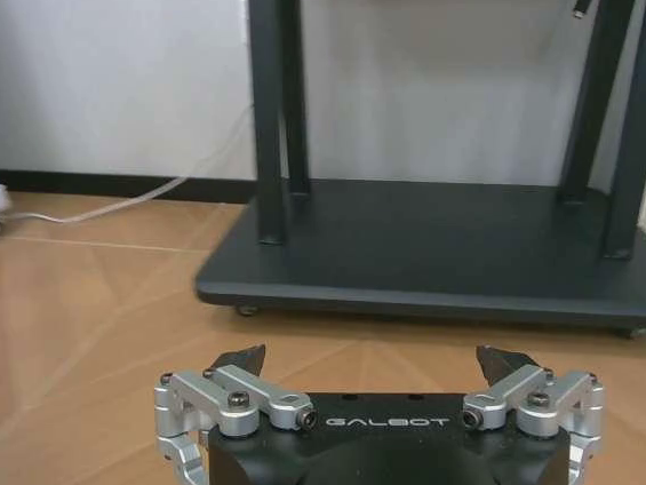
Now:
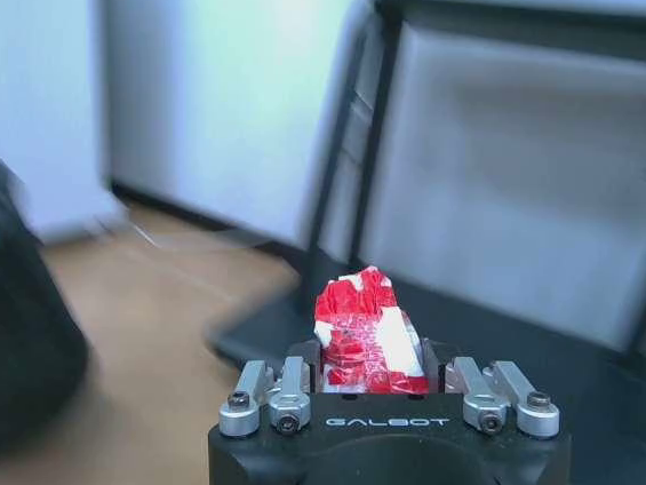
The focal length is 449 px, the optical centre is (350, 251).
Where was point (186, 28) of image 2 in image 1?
out of view
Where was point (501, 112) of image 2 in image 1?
out of view
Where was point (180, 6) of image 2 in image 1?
out of view
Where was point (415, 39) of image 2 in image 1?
out of view
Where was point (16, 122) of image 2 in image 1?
out of view
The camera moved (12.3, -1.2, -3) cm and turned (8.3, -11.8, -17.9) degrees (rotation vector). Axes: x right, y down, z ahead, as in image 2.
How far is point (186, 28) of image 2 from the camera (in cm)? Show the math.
In image 1: out of view, so can't triangulate
Depth ≈ 107.7 cm
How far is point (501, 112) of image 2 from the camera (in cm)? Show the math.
In image 1: out of view, so can't triangulate
Depth ≈ 82.3 cm
